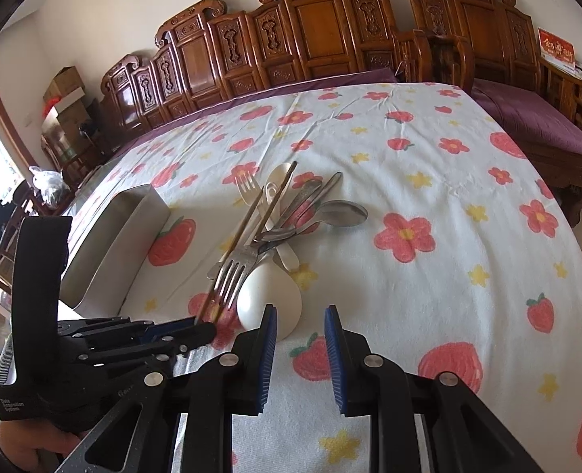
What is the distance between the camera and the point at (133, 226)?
about 0.274 meters
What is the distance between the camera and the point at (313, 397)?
about 0.141 meters
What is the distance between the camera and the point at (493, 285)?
about 0.148 meters
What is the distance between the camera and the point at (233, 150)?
about 0.416 meters
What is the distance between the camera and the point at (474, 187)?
about 0.216 meters
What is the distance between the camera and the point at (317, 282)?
about 0.200 meters
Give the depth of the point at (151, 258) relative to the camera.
about 0.289 meters
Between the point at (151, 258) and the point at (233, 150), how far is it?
about 0.234 meters
